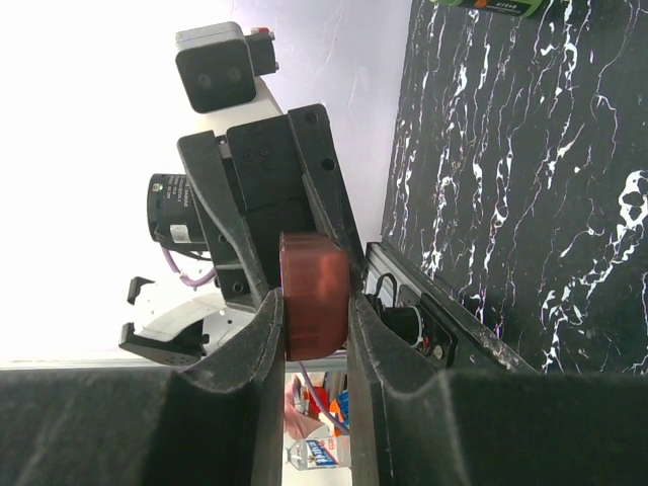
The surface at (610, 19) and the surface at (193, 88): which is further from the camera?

surface at (610, 19)

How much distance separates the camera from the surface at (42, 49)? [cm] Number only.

69.1

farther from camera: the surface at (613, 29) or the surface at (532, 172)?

surface at (532, 172)

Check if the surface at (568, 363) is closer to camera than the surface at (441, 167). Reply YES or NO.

YES

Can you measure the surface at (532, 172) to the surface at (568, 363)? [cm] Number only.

18.9

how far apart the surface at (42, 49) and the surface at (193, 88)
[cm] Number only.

67.4

